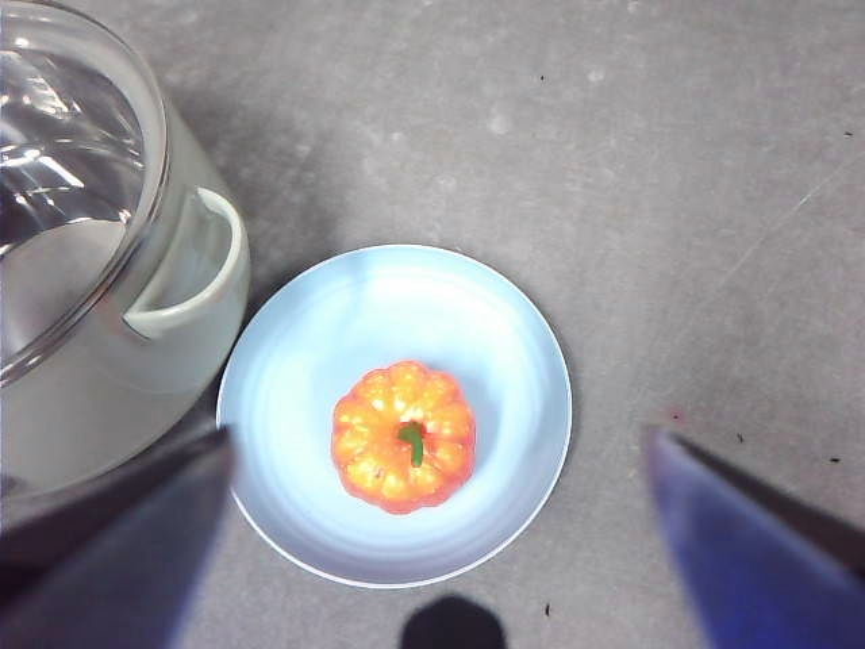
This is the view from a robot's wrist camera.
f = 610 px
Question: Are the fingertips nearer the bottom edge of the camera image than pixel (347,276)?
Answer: yes

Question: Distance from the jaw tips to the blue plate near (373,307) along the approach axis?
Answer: 25.4 centimetres

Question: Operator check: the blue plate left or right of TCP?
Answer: left

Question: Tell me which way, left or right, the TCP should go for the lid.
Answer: left

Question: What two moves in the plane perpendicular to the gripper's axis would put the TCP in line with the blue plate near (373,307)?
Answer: left 4.4 centimetres, down 6.1 centimetres

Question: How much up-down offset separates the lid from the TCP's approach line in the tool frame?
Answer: up 5.7 centimetres

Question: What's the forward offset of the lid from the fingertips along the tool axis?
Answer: 25.6 centimetres

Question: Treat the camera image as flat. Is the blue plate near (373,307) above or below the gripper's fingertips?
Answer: above

